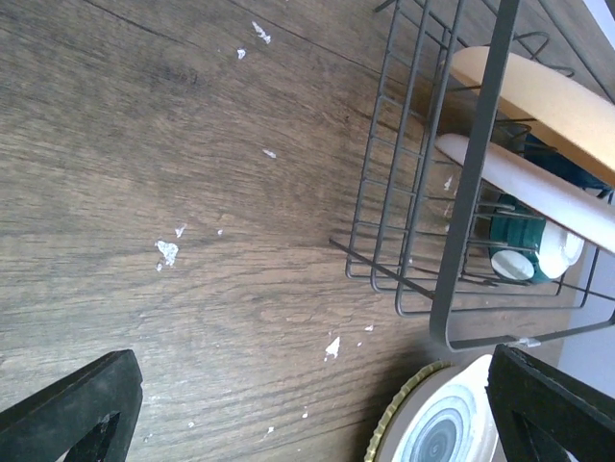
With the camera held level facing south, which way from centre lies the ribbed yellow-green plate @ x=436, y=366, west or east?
west
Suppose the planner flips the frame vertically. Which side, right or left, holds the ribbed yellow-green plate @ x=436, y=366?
right
